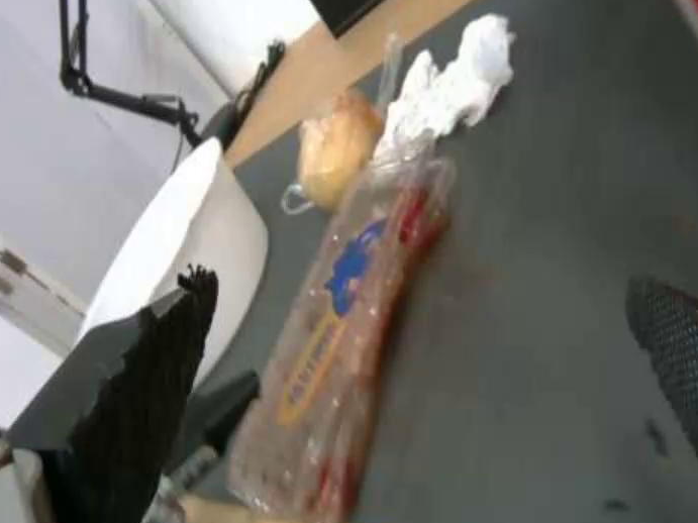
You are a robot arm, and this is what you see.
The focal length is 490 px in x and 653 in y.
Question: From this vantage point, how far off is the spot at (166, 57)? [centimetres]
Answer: approx. 109 cm

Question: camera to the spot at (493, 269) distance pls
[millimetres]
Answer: approx. 305 mm

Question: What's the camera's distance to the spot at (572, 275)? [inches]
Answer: approx. 10 in

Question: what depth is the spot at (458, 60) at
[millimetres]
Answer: approx. 431 mm

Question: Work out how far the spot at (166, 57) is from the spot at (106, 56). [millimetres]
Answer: approx. 157 mm

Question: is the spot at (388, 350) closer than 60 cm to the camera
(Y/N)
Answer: Y

